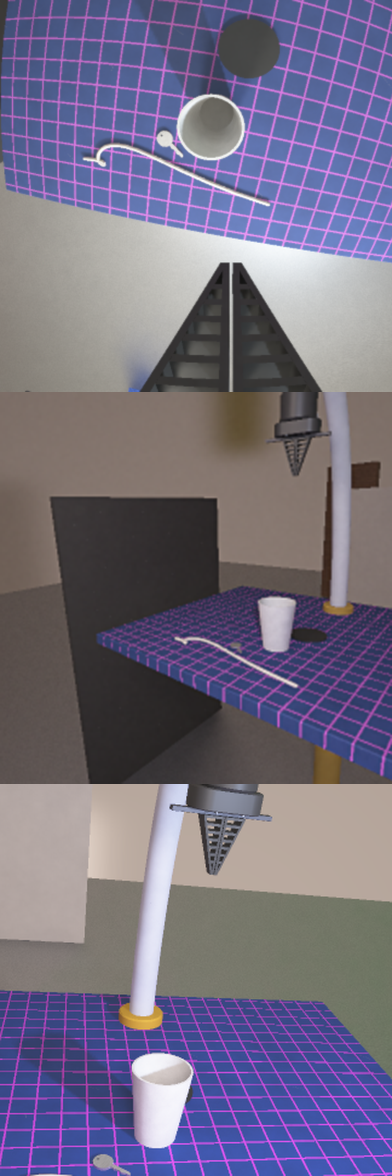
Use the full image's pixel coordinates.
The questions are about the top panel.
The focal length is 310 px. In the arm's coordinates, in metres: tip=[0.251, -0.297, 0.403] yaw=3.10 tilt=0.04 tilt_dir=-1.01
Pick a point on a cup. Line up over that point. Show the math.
Cup: at (210, 127)
Going straight down, the gripper lands at: (237, 120)
Offset right in the picture ~ -0.043 m
Offset up in the picture ~ -0.021 m
Picture right, in the arm's axes = (cos(yaw), sin(yaw)) = (cos(3.10), sin(3.10)) = (-0.999, 0.042)
Picture up, in the arm's axes = (-sin(yaw), cos(yaw)) = (-0.042, -0.999)
Move = offset right * picture right + offset up * picture up = -0.043 * (-0.999, 0.042) + (-0.021) * (-0.042, -0.999) = (0.044, 0.019) m
Target = tip + move = (0.251, -0.297) + (0.044, 0.019) = (0.295, -0.278) m
Length of the move = sqrt(0.044**2 + 0.019**2) = 0.048 m
Lined up before the move (within 0.02 m)? 0.048 >= 0.02, so no
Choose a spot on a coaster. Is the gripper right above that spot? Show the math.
Coaster: at (248, 48)
Going straight down, the gripper lands at: (237, 120)
Offset right in the picture ~ 0.017 m
Offset up in the picture ~ 0.106 m
Picture right, in the arm's axes = (cos(yaw), sin(yaw)) = (cos(3.10), sin(3.10)) = (-0.999, 0.042)
Picture up, in the arm's axes = (-sin(yaw), cos(yaw)) = (-0.042, -0.999)
Move = offset right * picture right + offset up * picture up = 0.017 * (-0.999, 0.042) + 0.106 * (-0.042, -0.999) = (-0.021, -0.105) m
Target = tip + move = (0.251, -0.297) + (-0.021, -0.105) = (0.230, -0.402) m
Length of the move = sqrt((-0.021)**2 + (-0.105)**2) = 0.107 m
Lined up (within 0.02 m)? 0.107 >= 0.02, so no
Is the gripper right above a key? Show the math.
Key: at (168, 140)
Going straight down, the gripper lands at: (237, 120)
Offset right in the picture ~ -0.115 m
Offset up in the picture ~ -0.044 m
Picture right, in the arm's axes = (cos(yaw), sin(yaw)) = (cos(3.10), sin(3.10)) = (-0.999, 0.042)
Picture up, in the arm's axes = (-sin(yaw), cos(yaw)) = (-0.042, -0.999)
Move = offset right * picture right + offset up * picture up = -0.115 * (-0.999, 0.042) + (-0.044) * (-0.042, -0.999) = (0.117, 0.039) m
Target = tip + move = (0.251, -0.297) + (0.117, 0.039) = (0.368, -0.258) m
Length of the move = sqrt(0.117**2 + 0.039**2) = 0.123 m
Lined up (within 0.02 m)? 0.123 >= 0.02, so no
